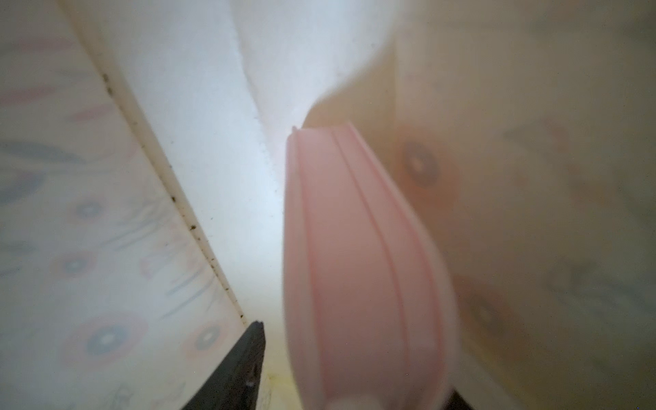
### Find the distance between the surface at (408,370) and the camera. In cm, please. Return JSON.
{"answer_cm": 6.6}

### Does the gap between the lens and the surface at (398,374) exceed 3 centimetres? Return JSON.
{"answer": true}

### Need depth of the surface at (244,355) from the camera. In cm, please. Return JSON.
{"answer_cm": 7.4}

### depth of the surface at (416,358)
In cm, please. Return JSON.
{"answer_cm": 6.7}

